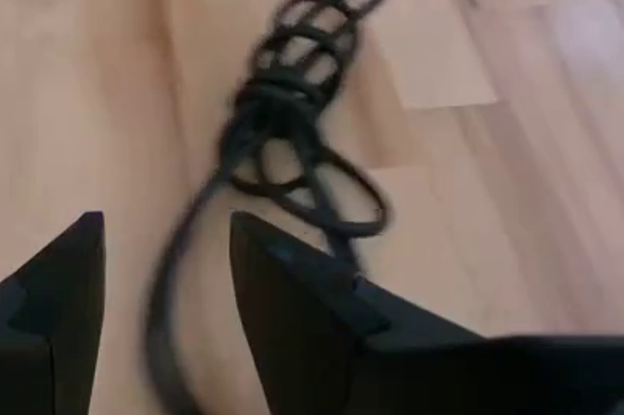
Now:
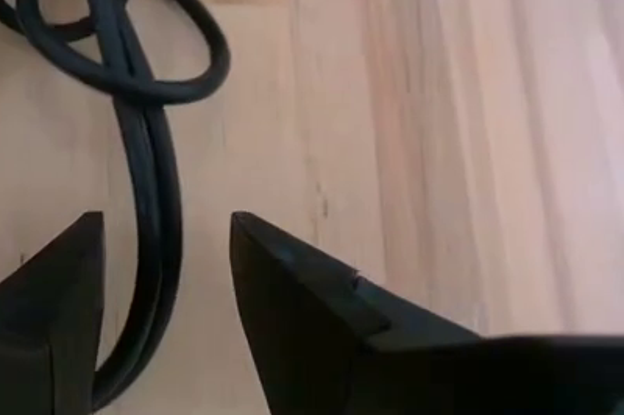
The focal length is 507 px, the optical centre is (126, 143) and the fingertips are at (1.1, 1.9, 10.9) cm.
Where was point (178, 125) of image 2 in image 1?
[368, 256]
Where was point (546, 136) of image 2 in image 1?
out of view
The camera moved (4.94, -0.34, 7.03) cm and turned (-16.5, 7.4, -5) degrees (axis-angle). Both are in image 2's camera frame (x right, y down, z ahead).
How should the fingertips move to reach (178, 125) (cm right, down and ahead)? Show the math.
In image 1: (368, 256)
Lens distortion: small
Without the rotation = (368, 256) rotated by (16.5, -7.4, 5) degrees = (283, 123)
Disparity in x = 283 - 178 = 105 px
Pixels from centre = 283 - 126 = 157 px
Depth = (focal length · move right - pixels from centre · move ahead) / disparity = (507 · 4.94 - 157 · 7.03) / 105 = (2504.58 - 1103.71) / 105 = 1400.87 / 105 = 13.3 cm
Right of the camera = (x - centre x) · depth / focal length = (178 - 126) · 13.3 / 507 = 1.4 cm
Down from the camera = (y - centre y) · depth / focal length = (125 - 143) · 13.3 / 507 = -0.5 cm
From the fingertips = (right, down, depth) - fingertips = (1.4, -0.5, 13.3) - (1.1, 1.9, 10.9) = (0.3, -2.4, 2.4) cm
Between the fingers? no
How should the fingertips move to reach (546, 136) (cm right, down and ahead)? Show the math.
In image 1: out of view, so can't triangulate
Depth ≈ 14.6 cm
Right of the camera ≈ 12.3 cm
Down from the camera ≈ -0.2 cm
From the fingertips = (right, down, depth) - fingertips = (12.3, -0.2, 14.6) - (1.1, 1.9, 10.9) = (11.2, -2.1, 3.7) cm
Between the fingers? no
